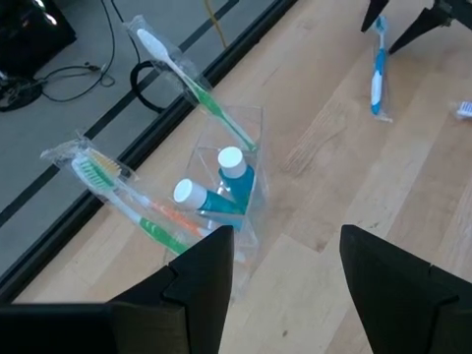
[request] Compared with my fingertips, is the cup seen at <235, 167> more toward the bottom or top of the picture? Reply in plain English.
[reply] The cup seen at <235, 167> is nearer the top of the picture than the fingertips.
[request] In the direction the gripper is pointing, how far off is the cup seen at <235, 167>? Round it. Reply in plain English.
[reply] About 7 inches, forward only.
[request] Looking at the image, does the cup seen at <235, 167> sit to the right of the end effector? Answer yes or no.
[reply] no
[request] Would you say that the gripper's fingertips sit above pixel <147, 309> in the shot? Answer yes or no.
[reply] Yes.
